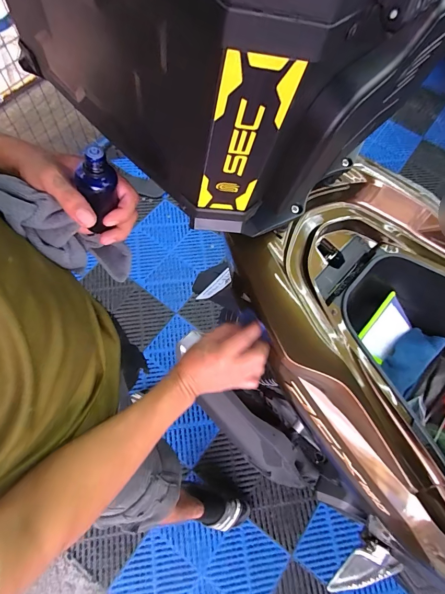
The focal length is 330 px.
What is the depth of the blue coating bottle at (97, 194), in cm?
30.6
